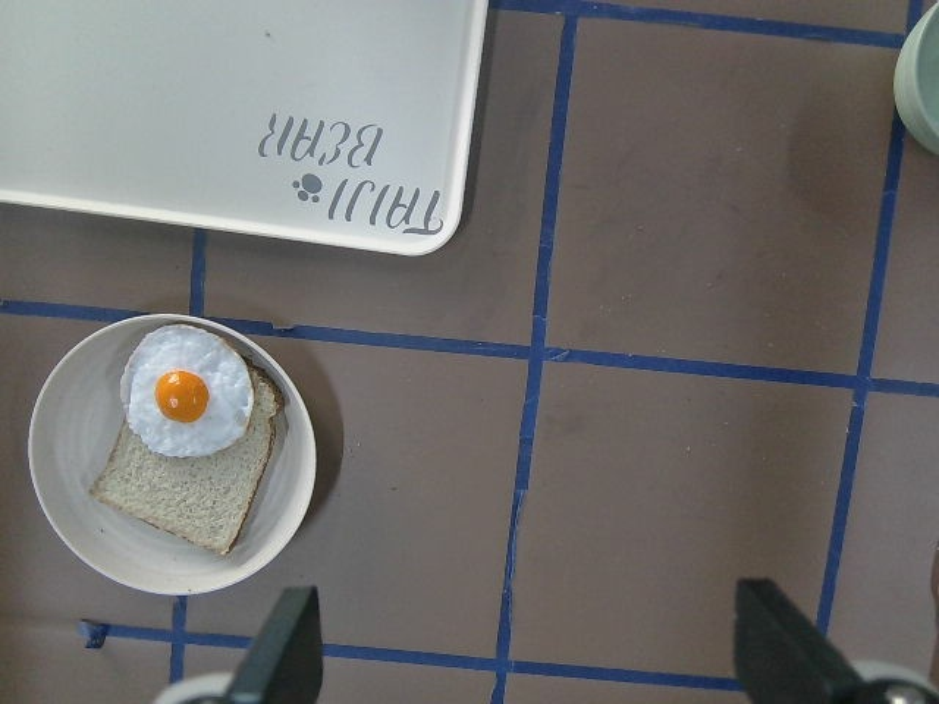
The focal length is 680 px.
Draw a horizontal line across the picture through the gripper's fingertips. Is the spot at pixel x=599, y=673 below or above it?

below

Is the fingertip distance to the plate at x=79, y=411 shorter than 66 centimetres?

yes

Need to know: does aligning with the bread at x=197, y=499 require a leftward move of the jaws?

yes

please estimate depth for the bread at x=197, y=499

47.9 centimetres

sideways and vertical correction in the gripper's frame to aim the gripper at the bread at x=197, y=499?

20.8 centimetres left / 7.5 centimetres down

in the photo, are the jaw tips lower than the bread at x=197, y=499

yes

